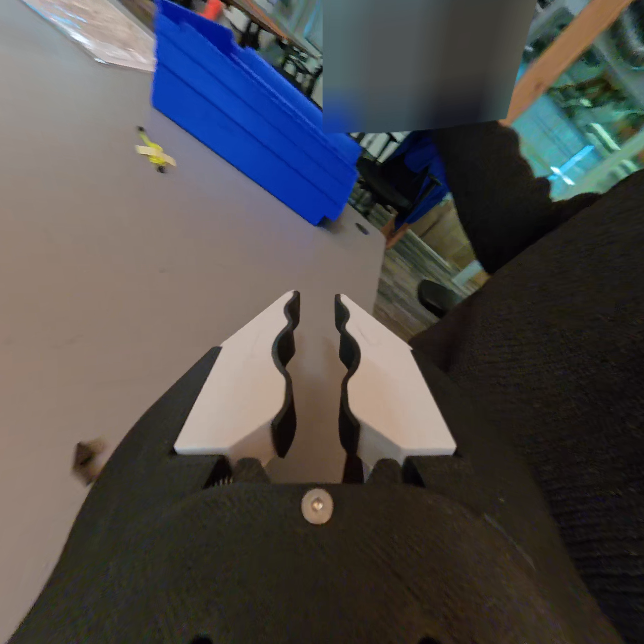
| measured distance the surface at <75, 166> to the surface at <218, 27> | 364 mm |
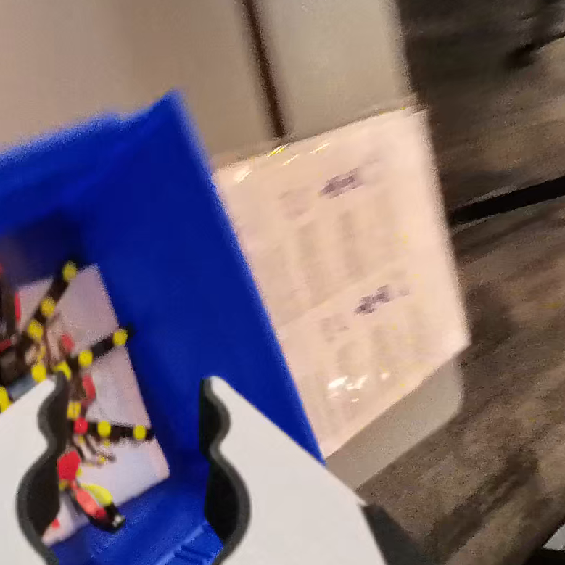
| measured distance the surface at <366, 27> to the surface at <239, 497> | 534 mm |
